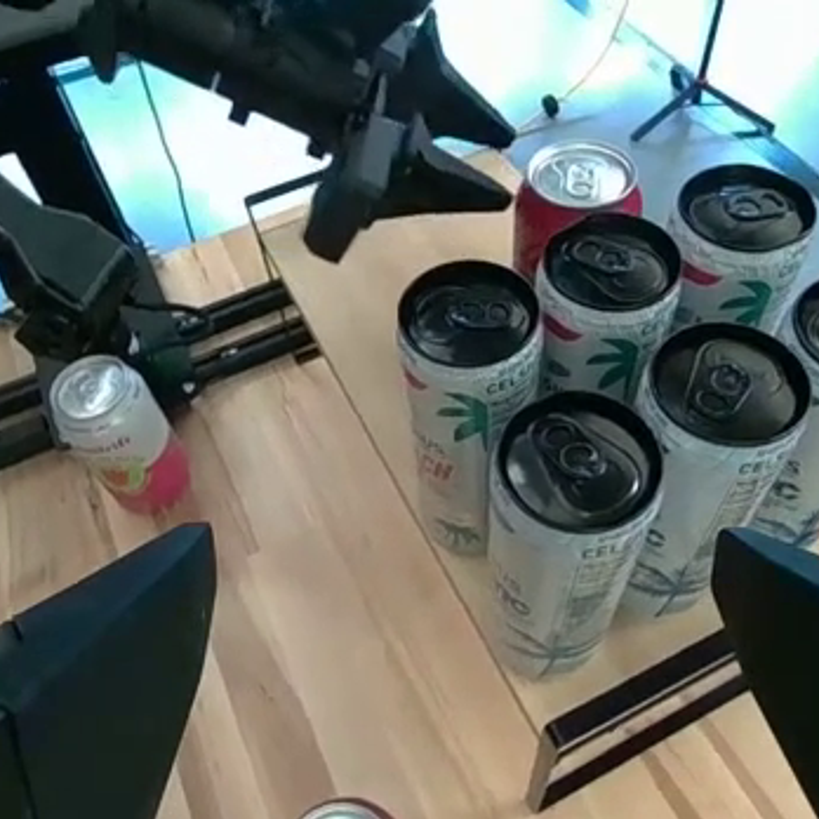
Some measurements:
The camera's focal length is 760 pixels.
**Question:** Judging sizes from this photo as if everything were the same distance away, would you underestimate or overestimate the size of the red can at pixel (582, 175) relative to the black-topped silver can at pixel (577, 462)?
[A] underestimate
[B] overestimate
**Answer:** [A]

**Question:** If you slide a sheet of paper up over the printed photo from its bottom edge, which of the red can at pixel (582, 175) or the tall silver printed beverage can at pixel (469, 307) gets hidden first?
[A] the tall silver printed beverage can
[B] the red can
**Answer:** [A]

**Question:** Which of the black-topped silver can at pixel (577, 462) or the red can at pixel (582, 175) would a wiper moving downward from the image's top border reach sooner?
[A] the black-topped silver can
[B] the red can
**Answer:** [B]

**Question:** Suppose the image is cut in two down the middle and only the left piece is saved. Is the red can at pixel (582, 175) in the saved piece?
[A] yes
[B] no
**Answer:** [B]

**Question:** If detections are sorted by top-left-origin y in descending order, which comes first, the black-topped silver can at pixel (577, 462) or the tall silver printed beverage can at pixel (469, 307)?
[A] the tall silver printed beverage can
[B] the black-topped silver can
**Answer:** [B]

